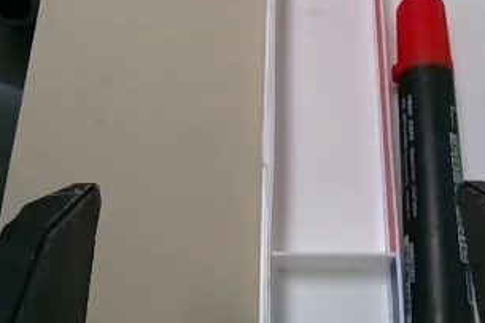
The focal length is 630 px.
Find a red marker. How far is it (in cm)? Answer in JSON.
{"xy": [439, 288], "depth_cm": 16.4}
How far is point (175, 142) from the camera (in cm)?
21.6
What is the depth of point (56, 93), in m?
0.23
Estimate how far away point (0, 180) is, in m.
0.38
